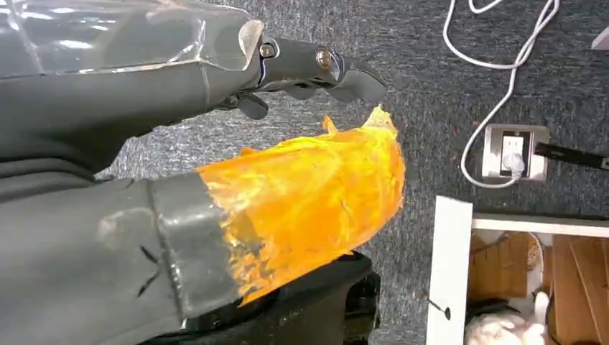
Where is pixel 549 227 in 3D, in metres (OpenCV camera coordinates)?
(0.384, 0.083, 0.483)

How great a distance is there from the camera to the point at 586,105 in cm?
58.5

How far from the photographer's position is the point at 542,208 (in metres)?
0.592

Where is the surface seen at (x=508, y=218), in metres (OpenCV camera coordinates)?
(0.350, 0.075, 0.528)

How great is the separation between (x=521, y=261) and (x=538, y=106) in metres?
0.298

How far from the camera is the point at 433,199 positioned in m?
0.623

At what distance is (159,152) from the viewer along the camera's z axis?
0.728m

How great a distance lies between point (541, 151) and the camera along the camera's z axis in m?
0.584

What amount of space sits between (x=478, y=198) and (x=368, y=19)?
0.430 meters

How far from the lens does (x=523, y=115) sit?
1.972 ft

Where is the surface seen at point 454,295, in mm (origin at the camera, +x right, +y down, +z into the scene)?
(253, 203, 520)

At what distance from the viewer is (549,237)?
0.577m

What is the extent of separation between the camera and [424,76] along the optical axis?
2.078 feet

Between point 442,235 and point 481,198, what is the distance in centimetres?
11.3

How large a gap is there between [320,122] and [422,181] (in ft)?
0.791

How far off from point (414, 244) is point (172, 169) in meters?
0.562

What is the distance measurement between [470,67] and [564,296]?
0.447 metres

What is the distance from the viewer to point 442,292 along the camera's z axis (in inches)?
22.19
